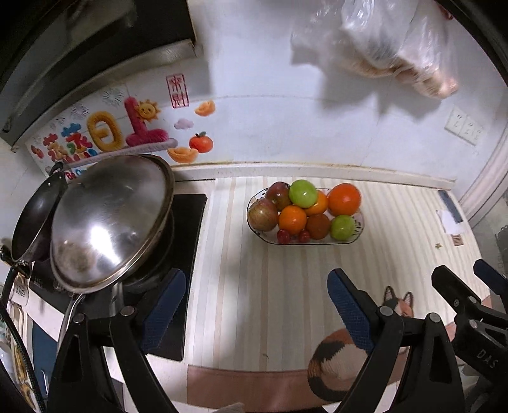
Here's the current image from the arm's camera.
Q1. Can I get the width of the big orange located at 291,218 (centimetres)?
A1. Maybe 5.7 cm.

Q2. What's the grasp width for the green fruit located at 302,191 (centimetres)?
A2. Somewhere near 6.0 cm.

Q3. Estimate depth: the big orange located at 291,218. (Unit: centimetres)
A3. Depth: 38.3 cm.

